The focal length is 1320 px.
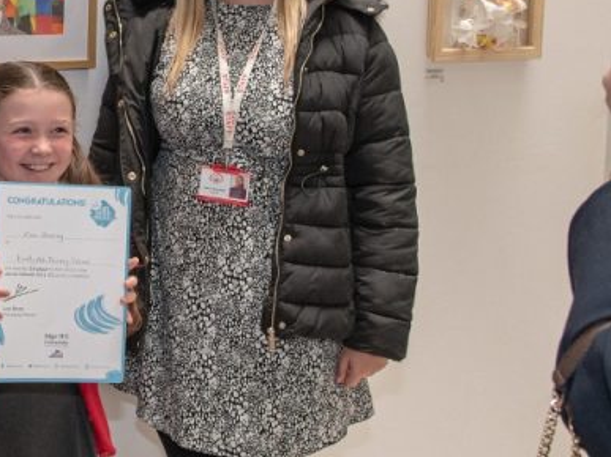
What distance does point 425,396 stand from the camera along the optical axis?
13.5 feet

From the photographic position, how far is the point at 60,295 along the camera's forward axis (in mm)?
2519

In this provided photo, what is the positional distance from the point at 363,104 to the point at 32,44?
807 millimetres

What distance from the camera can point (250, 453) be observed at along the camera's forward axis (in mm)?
2868

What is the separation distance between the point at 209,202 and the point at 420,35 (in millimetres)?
1212

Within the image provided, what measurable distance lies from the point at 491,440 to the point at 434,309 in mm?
557

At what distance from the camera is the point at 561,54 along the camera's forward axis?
4.23m

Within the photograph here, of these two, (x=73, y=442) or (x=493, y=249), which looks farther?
(x=493, y=249)

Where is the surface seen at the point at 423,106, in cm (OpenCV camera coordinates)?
(34, -36, 389)

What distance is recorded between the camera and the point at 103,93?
3.17m

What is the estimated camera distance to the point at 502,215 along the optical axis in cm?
418

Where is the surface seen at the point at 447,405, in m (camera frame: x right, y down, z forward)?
(0.44, 0.55, 4.18)

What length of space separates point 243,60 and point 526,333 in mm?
1840

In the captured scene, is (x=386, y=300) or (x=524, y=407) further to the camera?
(x=524, y=407)

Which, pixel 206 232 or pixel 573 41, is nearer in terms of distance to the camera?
pixel 206 232

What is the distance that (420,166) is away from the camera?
12.8 ft

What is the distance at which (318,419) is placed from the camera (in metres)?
2.95

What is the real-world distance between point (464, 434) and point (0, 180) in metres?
2.10

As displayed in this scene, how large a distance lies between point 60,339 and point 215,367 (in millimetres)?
447

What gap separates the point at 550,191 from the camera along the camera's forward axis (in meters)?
4.30

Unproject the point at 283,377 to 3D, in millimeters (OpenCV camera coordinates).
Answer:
(-50, 325, 2887)
